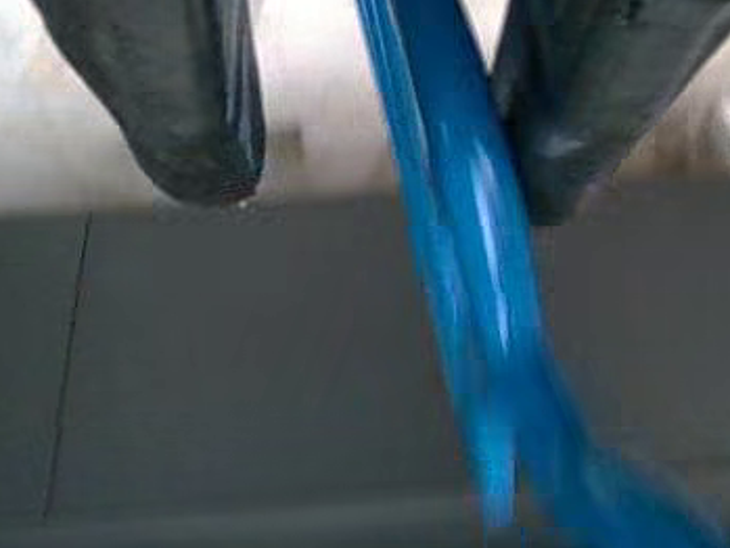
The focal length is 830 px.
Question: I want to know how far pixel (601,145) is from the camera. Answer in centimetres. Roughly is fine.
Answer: 8 centimetres.

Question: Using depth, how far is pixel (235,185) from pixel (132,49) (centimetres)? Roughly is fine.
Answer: 3 centimetres.

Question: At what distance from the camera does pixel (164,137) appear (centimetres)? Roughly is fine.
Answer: 8 centimetres.

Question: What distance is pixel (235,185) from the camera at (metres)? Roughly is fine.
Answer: 0.10 metres.

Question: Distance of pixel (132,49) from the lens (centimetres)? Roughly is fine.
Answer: 7 centimetres.

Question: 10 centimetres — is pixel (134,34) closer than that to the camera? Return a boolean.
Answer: True

